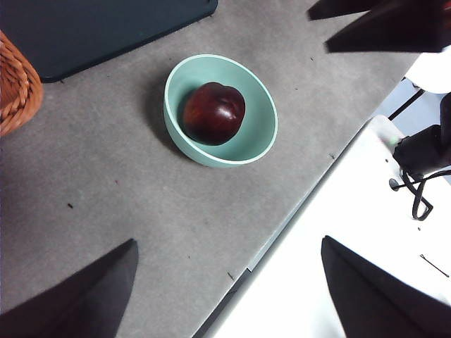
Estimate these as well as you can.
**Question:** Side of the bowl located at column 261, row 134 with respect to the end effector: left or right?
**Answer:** right

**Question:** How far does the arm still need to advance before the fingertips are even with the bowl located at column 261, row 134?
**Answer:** 22.5cm

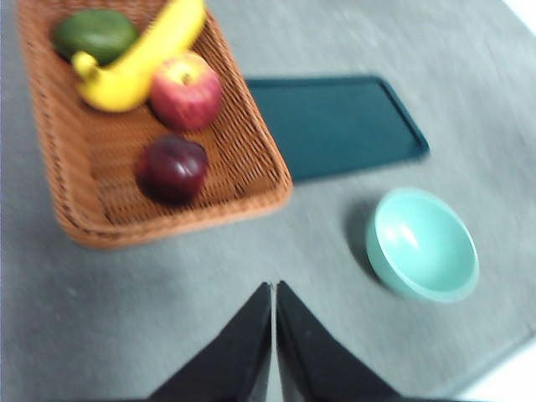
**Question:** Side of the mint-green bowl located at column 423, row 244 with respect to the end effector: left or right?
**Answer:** right

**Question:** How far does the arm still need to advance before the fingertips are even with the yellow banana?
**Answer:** 30.4cm

